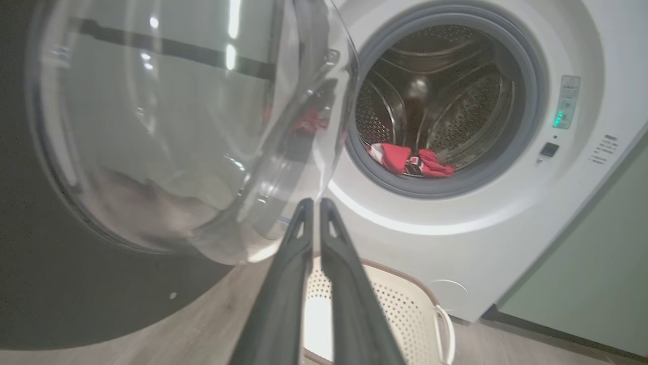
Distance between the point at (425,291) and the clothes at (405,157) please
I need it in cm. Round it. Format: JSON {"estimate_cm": 31}
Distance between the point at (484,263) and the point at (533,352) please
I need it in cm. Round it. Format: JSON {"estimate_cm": 36}
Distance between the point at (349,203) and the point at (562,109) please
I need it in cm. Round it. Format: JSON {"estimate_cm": 42}
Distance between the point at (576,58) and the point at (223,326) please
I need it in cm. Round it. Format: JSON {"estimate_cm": 82}
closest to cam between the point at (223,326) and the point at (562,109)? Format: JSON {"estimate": "point at (562,109)"}
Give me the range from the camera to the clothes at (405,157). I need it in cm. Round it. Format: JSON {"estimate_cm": 58}
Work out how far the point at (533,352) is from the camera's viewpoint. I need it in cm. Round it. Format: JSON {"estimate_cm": 64}
